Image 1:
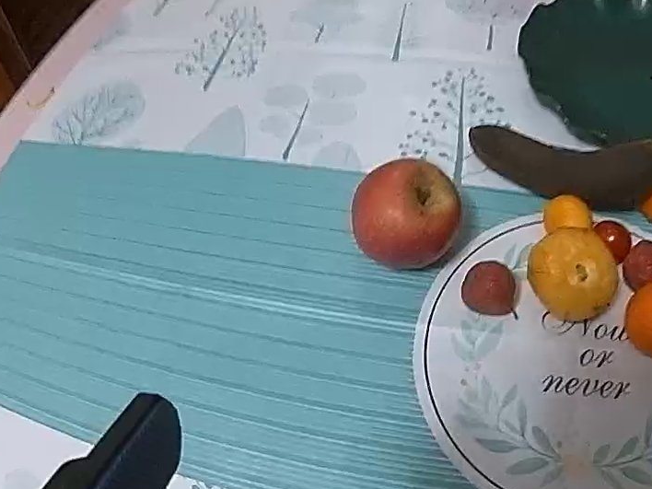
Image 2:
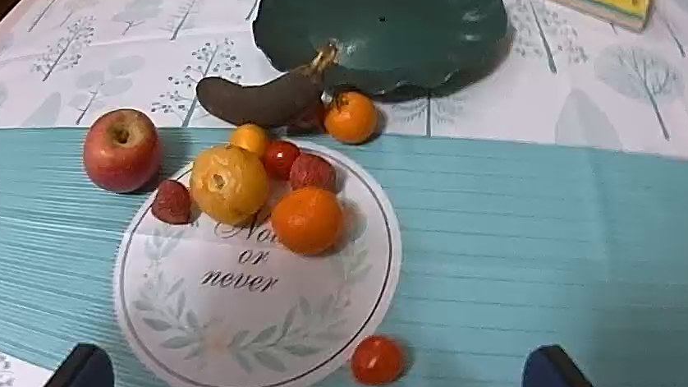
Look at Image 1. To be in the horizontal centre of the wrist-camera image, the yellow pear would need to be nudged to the left.
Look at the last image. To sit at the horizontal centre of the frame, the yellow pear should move right.
